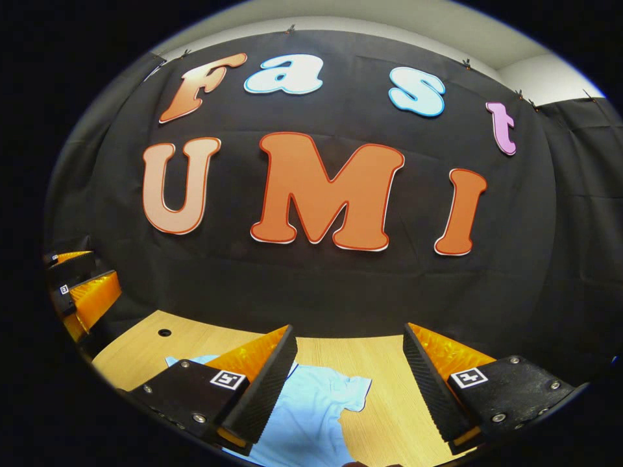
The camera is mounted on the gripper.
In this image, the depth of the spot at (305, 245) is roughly 51.7 cm.
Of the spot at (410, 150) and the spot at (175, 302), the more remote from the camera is the spot at (175, 302).
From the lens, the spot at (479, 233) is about 49.7 cm away.
